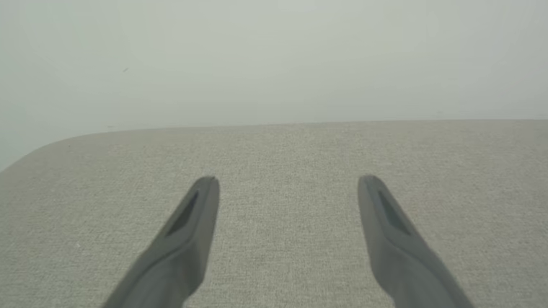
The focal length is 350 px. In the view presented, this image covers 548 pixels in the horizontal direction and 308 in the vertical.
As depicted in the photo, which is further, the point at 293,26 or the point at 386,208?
the point at 293,26

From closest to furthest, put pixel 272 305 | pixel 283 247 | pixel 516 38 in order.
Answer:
1. pixel 272 305
2. pixel 283 247
3. pixel 516 38

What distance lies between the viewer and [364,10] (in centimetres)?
57.7

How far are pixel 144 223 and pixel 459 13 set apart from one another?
57.3 cm

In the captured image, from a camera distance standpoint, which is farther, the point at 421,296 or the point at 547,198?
the point at 547,198

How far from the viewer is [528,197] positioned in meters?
0.298

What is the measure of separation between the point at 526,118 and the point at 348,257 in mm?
593

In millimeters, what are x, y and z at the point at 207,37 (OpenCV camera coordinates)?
(-113, -201, 619)

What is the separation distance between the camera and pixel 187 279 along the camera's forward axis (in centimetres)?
8.3

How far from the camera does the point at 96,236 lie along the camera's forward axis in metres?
0.305

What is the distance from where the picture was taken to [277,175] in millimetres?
363

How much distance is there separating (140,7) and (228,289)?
0.529 metres

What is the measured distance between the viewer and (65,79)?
0.679 metres

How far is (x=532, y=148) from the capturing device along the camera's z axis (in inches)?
14.79

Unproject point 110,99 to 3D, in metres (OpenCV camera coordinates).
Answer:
(-0.307, -0.104, 0.690)

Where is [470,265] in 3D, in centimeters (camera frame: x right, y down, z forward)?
(14.2, 8.0, 24.1)

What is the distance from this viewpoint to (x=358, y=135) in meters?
0.442

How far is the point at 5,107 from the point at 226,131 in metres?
0.517

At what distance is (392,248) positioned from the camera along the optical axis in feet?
0.246

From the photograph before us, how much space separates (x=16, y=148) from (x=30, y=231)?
21.59 inches

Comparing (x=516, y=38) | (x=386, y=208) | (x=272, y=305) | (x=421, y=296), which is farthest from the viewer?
(x=516, y=38)

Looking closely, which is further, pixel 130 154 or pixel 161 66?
pixel 161 66

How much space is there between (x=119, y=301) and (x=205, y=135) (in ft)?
1.375
